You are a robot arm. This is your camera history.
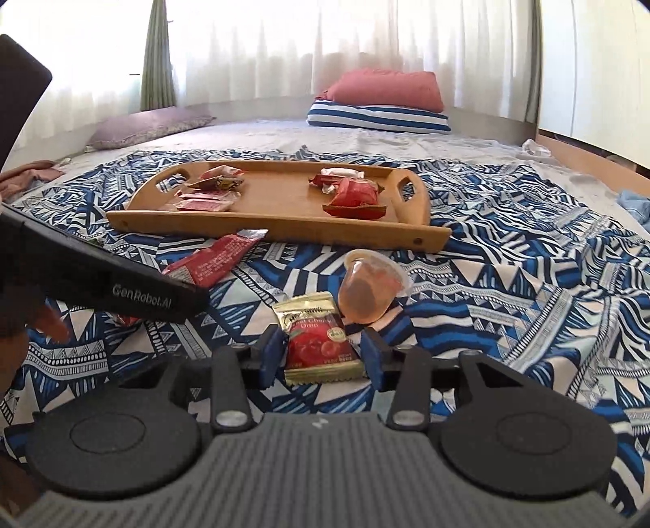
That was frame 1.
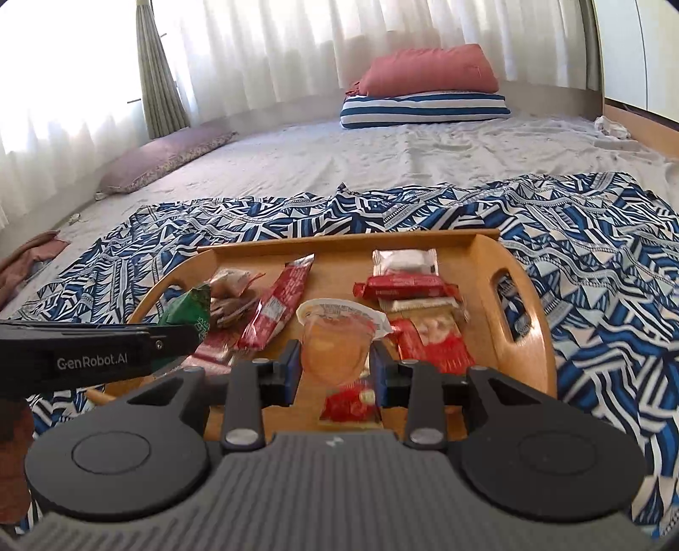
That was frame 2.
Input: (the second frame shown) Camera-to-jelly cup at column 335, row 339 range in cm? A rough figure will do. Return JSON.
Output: {"answer_cm": 14}
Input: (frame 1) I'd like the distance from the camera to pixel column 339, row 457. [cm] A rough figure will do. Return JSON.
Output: {"answer_cm": 5}
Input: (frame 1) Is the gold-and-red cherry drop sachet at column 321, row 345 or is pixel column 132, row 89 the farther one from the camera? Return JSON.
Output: {"answer": "pixel column 132, row 89"}
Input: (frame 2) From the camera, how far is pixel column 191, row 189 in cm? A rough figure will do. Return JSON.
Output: {"answer_cm": 79}
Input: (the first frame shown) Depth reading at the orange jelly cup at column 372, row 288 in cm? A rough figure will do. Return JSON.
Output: {"answer_cm": 17}
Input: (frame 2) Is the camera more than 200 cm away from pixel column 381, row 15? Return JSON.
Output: {"answer": false}
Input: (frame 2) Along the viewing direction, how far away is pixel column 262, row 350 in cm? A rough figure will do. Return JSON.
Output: {"answer_cm": 25}
